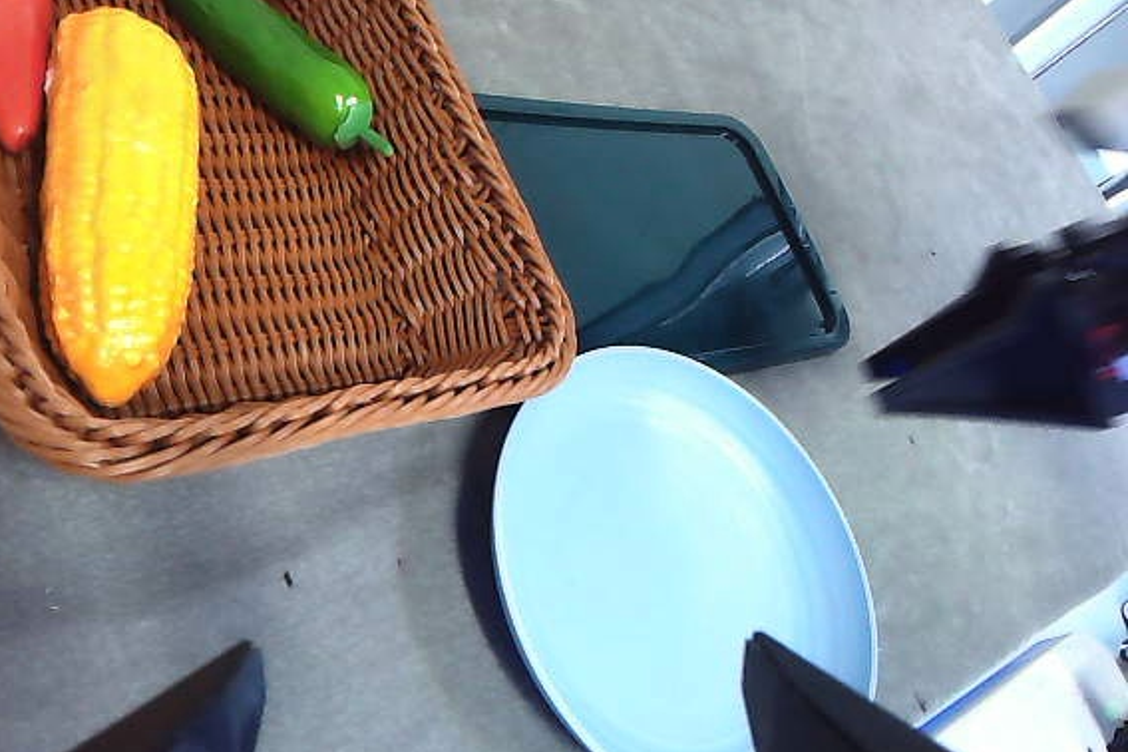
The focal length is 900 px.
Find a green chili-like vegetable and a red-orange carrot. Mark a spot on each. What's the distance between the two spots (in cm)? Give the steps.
Green chili-like vegetable: at (275, 56), depth ~ 34.8 cm
Red-orange carrot: at (4, 34), depth ~ 29.2 cm
Difference in the image plane ~ 7.5 cm
Depth difference = 34.8 - 29.2 = 5.6 cm
Straight-line distance = sqrt(difference in the image plane**2 + depth difference**2) = sqrt(7.5**2 + 5.6**2) = 9.4 cm
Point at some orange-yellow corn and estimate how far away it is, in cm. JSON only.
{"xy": [120, 193], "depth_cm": 26.7}
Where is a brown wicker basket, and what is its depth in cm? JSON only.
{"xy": [355, 265], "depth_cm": 36.3}
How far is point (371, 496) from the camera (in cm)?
33.5
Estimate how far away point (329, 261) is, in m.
0.356
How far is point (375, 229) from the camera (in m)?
0.371
